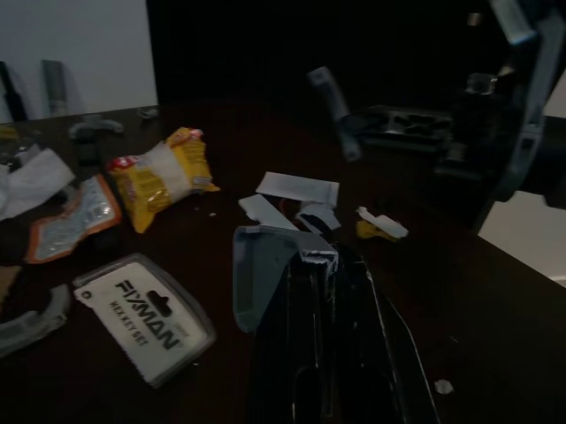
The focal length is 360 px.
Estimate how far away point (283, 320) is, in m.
0.07
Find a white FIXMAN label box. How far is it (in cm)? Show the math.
Location: (146, 318)
Edge pixels: (113, 338), (178, 284)
Size in pixels = sqrt((178 - 113)**2 + (338 - 284)**2) = 85 px
Real size ~ 5.7 cm
Distance = focal length * real size / size in pixels = 360 * 5.7 / 85 = 24.1 cm
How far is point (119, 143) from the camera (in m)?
0.48
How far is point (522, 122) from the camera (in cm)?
19.0
